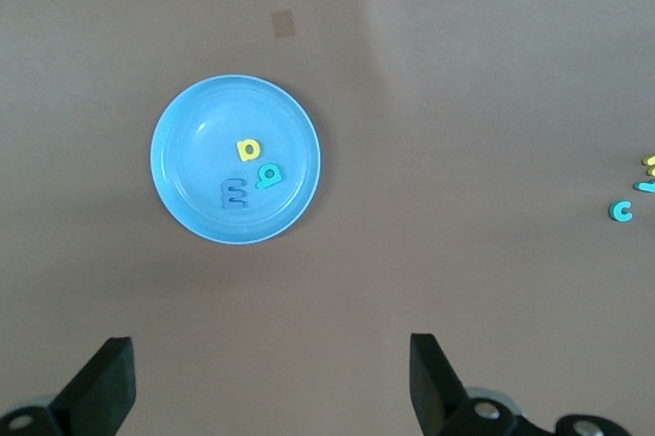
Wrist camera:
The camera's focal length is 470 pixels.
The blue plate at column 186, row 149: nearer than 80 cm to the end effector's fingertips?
yes
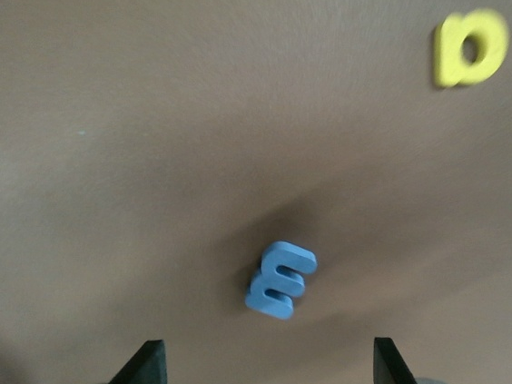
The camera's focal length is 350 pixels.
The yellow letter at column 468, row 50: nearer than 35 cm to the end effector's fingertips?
yes
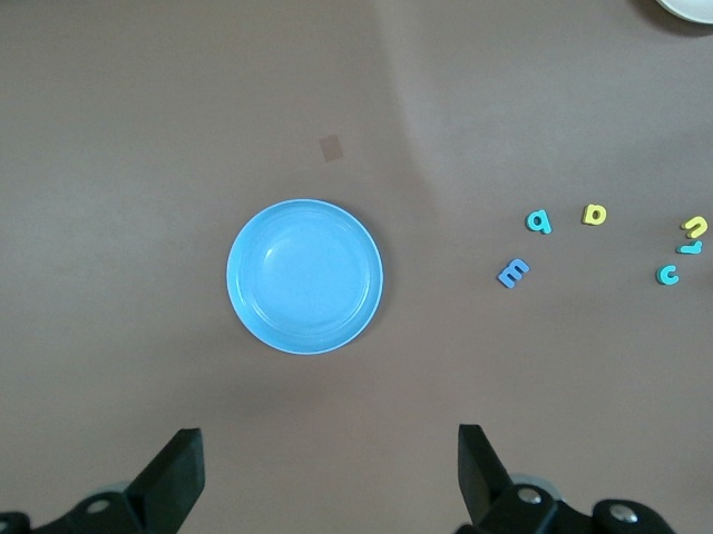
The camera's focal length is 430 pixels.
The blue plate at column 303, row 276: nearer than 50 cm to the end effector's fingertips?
yes
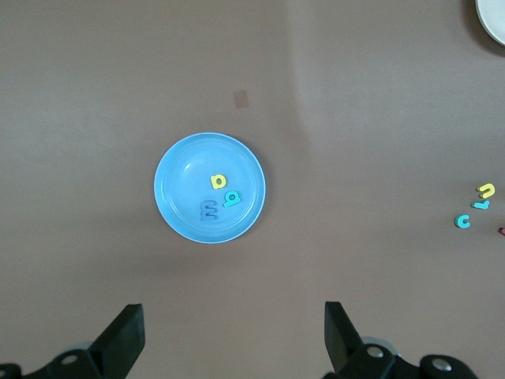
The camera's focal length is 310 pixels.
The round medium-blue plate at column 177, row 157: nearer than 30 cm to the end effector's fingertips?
no
